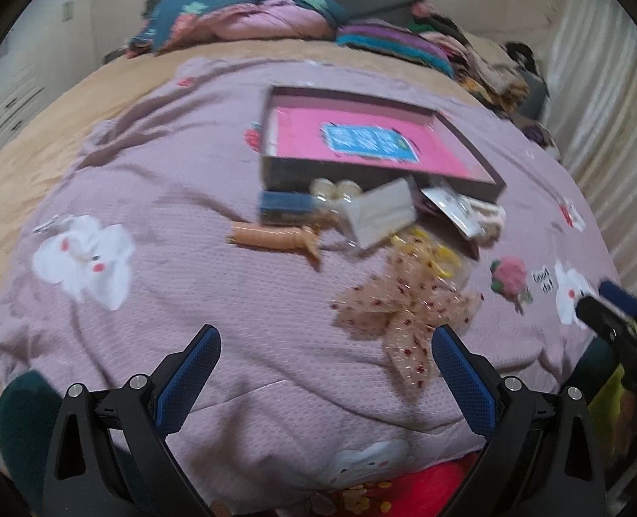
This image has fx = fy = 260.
In camera coordinates, the dark shallow box at [472, 147] has a depth of 0.323 m.
In this image, the depth of the pink fluffy clip at [510, 276] is roughly 0.201 m.
The pink fluffy clip at [510, 276] and the beige dotted bow at [405, 314] are 0.137 m apart.
